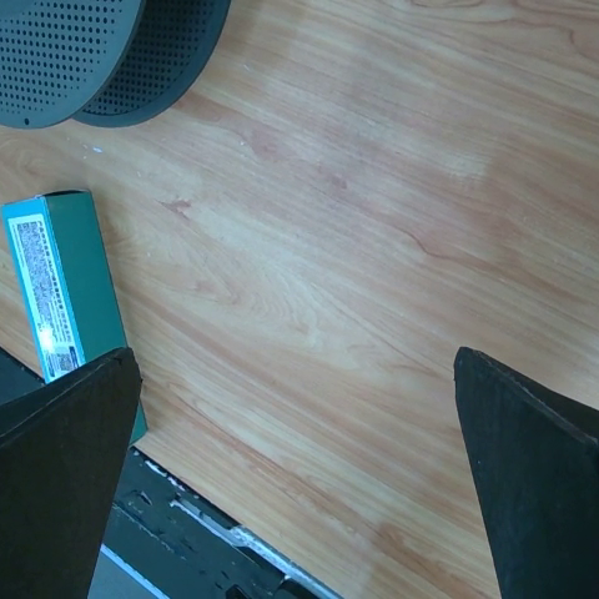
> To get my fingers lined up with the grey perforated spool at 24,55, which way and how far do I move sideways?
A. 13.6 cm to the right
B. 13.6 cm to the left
B
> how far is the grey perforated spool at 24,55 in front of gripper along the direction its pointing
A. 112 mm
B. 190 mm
B
